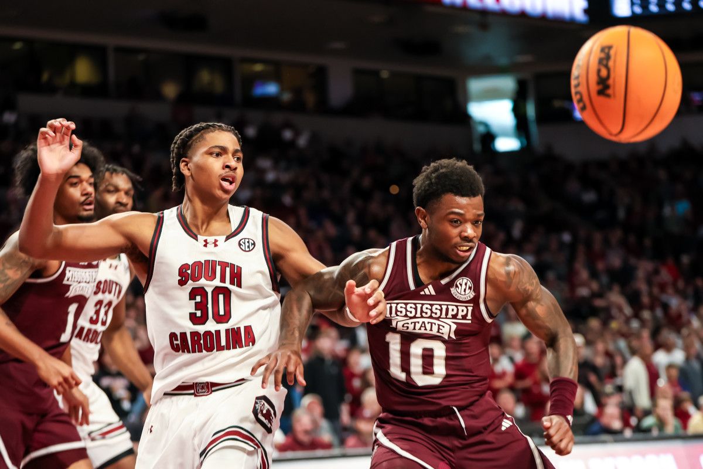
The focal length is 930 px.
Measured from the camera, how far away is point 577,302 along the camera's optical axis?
15.0 meters

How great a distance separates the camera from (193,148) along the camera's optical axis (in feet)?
13.8

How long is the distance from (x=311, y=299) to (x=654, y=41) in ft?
15.2

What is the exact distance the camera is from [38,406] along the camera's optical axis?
450cm

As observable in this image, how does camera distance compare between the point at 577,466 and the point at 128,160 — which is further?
the point at 128,160

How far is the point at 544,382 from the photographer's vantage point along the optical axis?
10.5m

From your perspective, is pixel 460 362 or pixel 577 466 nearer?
pixel 460 362

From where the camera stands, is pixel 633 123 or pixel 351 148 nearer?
pixel 633 123

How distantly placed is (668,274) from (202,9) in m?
9.46

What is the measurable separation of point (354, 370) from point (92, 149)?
574 cm

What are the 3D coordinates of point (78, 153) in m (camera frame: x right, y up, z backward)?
(-1.12, 0.33, -3.80)

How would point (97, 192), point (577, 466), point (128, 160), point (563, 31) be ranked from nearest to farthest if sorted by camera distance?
point (97, 192), point (577, 466), point (128, 160), point (563, 31)

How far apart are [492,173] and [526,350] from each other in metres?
9.11

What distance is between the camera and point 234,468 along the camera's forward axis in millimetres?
3631

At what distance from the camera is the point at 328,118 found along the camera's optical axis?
1955 cm

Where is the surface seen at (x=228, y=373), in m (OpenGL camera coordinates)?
(-0.52, -0.59, -3.94)

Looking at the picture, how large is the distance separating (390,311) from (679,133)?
1906cm

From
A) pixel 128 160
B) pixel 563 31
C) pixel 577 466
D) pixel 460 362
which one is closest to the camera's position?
pixel 460 362

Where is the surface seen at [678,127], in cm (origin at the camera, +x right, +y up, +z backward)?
(754, 247, -2145)

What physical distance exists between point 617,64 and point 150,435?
5.01m

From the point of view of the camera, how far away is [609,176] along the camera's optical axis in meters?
20.2

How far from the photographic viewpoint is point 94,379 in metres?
8.64

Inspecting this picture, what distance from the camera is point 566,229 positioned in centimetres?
1830
